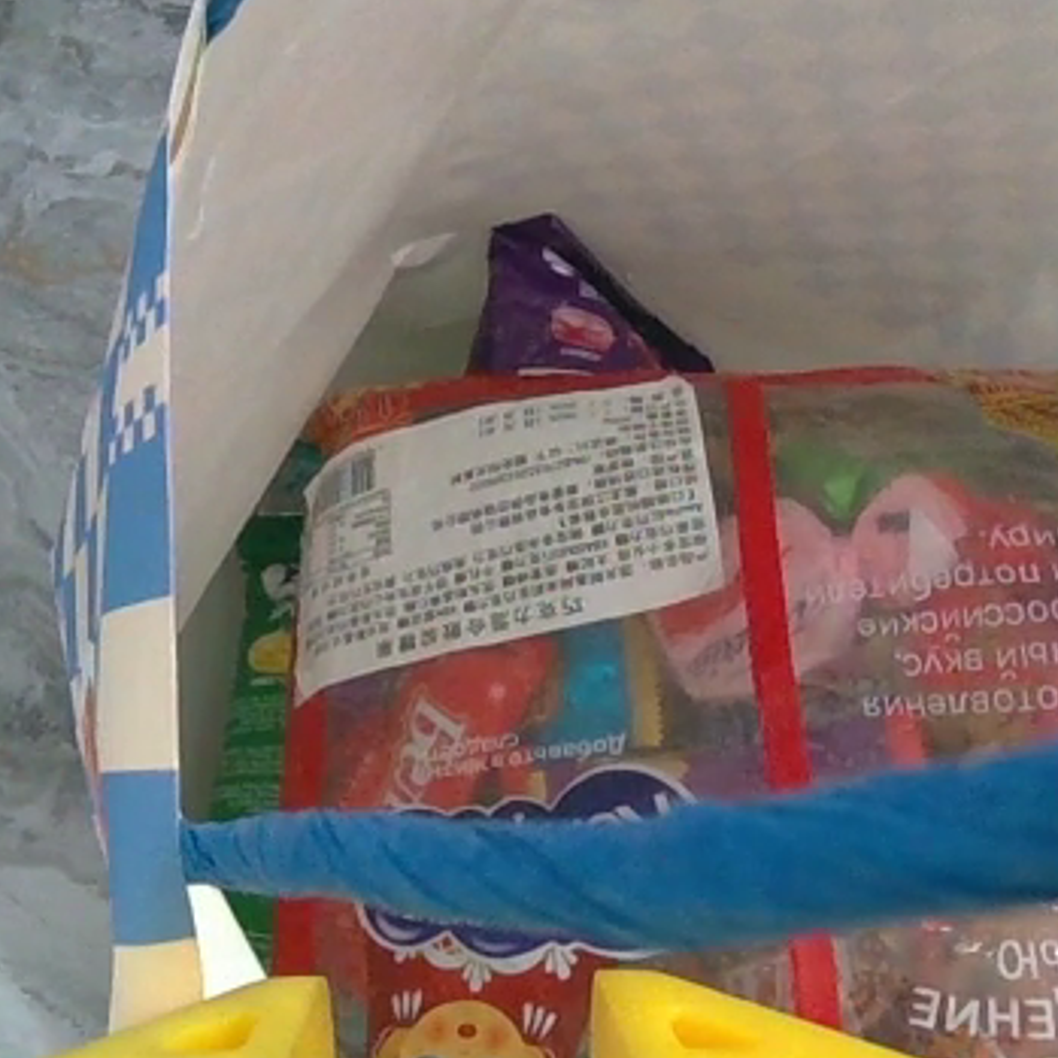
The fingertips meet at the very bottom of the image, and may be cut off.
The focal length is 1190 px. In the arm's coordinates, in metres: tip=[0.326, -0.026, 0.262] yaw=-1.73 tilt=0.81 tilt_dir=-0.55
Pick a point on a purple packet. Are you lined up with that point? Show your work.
Purple packet: at (556, 313)
Spot straight below the gripper: (109, 967)
Error right in the picture ≈ 0.094 m
Error up in the picture ≈ 0.169 m
Picture right, in the arm's axes = (cos(yaw), sin(yaw)) = (cos(-1.73), sin(-1.73)) = (-0.159, -0.987)
Picture up, in the arm's axes = (-sin(yaw), cos(yaw)) = (0.987, -0.159)
Move = error right × picture right + error up × picture up = 0.094 × (-0.159, -0.987) + 0.169 × (0.987, -0.159) = (0.152, -0.120) m
New position = tip + move = (0.326, -0.026) + (0.152, -0.120) = (0.478, -0.146) m
Length of the move = √(0.152² + (-0.120)²) = 0.194 m
Lined up (within 0.02 m)? 0.194 ≥ 0.02, so no
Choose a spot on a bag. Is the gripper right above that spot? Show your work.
Bag: at (865, 110)
Spot straight below the gripper: (109, 967)
Error right in the picture ≈ 0.124 m
Error up in the picture ≈ 0.178 m
Picture right, in the arm's axes = (cos(yaw), sin(yaw)) = (cos(-1.73), sin(-1.73)) = (-0.159, -0.987)
Picture up, in the arm's axes = (-sin(yaw), cos(yaw)) = (0.987, -0.159)
Move = error right × picture right + error up × picture up = 0.124 × (-0.159, -0.987) + 0.178 × (0.987, -0.159) = (0.156, -0.151) m
New position = tip + move = (0.326, -0.026) + (0.156, -0.151) = (0.482, -0.177) m
Length of the move = √(0.156² + (-0.151)²) = 0.217 m
Lined up (within 0.02 m)? 0.217 ≥ 0.02, so no
